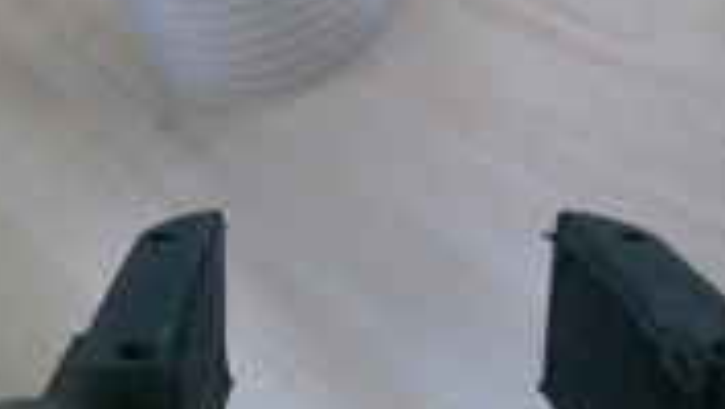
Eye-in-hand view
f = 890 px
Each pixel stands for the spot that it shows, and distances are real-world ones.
How far is it from pixel (10, 190) over to pixel (706, 71)? No need to be exact.
Answer:
Roughly 165 mm.
Checking: how far is pixel (83, 382) from pixel (276, 51)? No need to be exact.
Answer:
Roughly 146 mm.
Where along the depth axis is pixel (706, 71), counting from the camera? No need to be exact.
Answer:
Roughly 196 mm.
Is pixel (276, 51) farther from the camera than pixel (83, 382)? (yes/no)
Answer:
Yes.
Give me the range from the camera to pixel (71, 316). No need to be exact.
Answer:
Roughly 192 mm.
